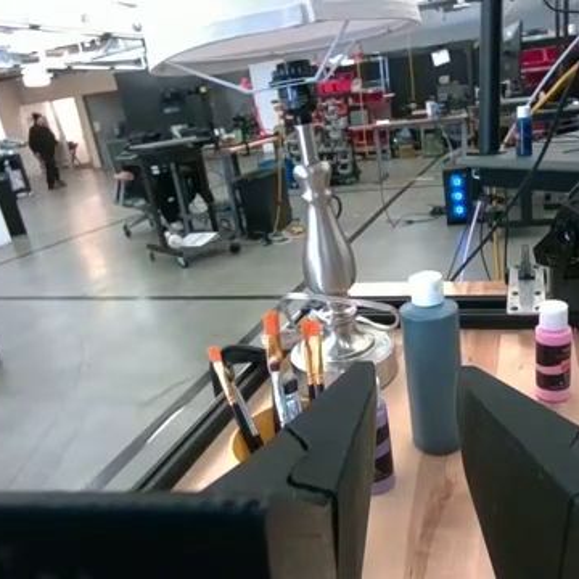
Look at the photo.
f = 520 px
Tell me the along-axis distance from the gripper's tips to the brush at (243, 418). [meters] That'd be 0.208m.
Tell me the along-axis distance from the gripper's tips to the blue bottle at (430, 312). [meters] That'd be 0.297m.
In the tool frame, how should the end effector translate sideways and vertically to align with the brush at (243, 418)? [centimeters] Shift 9.6cm to the left and 14.5cm down.
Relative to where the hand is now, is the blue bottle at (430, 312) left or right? Right, as far as I can tell.
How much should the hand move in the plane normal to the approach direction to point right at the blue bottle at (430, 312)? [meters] You'd move 0.039m to the right and 0.103m down.
